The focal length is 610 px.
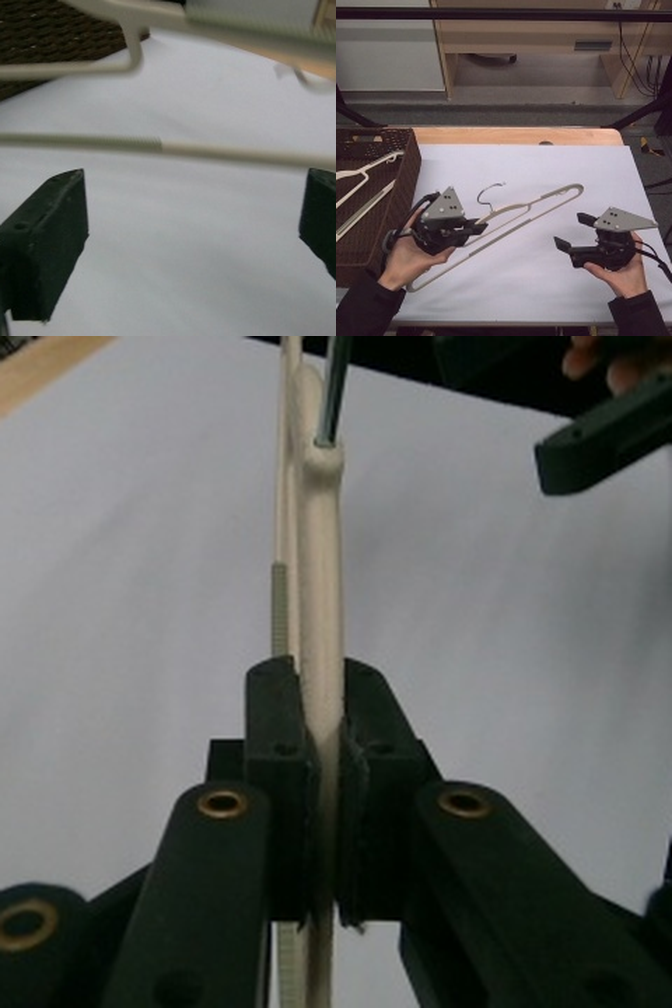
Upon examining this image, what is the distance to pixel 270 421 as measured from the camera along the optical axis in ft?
1.492

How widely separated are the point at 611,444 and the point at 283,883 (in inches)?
6.88

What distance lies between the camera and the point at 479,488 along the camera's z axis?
421mm

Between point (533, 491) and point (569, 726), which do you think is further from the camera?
point (533, 491)

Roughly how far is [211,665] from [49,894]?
0.263 meters

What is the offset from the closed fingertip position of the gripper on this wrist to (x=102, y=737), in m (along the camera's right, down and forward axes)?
(-0.108, 0.025, 0.172)

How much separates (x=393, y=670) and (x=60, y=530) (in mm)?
228

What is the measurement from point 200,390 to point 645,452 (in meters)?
0.373

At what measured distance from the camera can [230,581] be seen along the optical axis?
35.4 cm

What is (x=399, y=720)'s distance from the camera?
0.294ft

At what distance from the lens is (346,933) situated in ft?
0.807

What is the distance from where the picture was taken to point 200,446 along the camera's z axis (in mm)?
430

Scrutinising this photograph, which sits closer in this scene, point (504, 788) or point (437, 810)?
point (437, 810)

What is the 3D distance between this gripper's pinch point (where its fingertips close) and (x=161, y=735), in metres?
0.194

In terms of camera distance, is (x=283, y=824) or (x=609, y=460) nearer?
(x=283, y=824)

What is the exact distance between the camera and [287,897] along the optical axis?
8.0 cm

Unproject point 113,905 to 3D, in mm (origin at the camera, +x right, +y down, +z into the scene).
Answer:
(-24, 26, 63)

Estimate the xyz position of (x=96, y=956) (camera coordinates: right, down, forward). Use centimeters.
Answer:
(-2.4, 2.9, 5.8)

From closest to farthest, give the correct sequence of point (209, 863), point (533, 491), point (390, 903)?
point (209, 863), point (390, 903), point (533, 491)

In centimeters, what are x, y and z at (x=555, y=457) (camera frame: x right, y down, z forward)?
(6.7, -6.6, 19.9)

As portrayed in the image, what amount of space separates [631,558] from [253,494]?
0.235 m

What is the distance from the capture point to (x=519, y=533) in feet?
1.303

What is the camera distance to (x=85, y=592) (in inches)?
13.37

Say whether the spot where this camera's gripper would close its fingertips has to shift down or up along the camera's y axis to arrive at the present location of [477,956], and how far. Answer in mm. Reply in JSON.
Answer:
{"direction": "down", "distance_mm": 20}

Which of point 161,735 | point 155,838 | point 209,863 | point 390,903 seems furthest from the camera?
point 161,735

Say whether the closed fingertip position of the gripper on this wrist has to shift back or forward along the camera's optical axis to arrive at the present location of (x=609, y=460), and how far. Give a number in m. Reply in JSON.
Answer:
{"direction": "forward", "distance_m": 0.085}

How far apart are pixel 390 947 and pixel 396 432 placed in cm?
35.3
